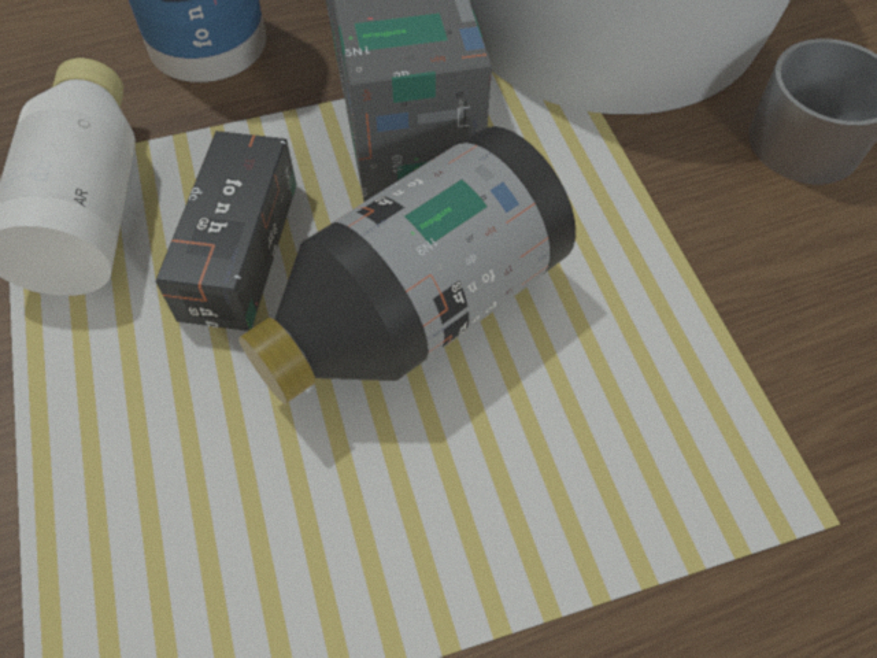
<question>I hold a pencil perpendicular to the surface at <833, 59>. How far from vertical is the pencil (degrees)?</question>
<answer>89 degrees</answer>
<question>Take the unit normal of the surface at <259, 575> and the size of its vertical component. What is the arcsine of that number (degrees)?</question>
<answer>90 degrees</answer>
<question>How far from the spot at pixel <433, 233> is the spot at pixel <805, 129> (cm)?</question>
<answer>19.1 cm</answer>
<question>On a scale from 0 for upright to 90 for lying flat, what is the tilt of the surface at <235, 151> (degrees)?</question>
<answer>90 degrees</answer>
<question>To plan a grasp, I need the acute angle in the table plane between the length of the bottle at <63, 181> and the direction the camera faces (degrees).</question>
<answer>4 degrees</answer>
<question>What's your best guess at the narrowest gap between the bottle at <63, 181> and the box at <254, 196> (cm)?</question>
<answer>2.6 cm</answer>
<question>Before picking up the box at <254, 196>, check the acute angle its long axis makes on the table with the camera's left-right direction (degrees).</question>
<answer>82 degrees</answer>
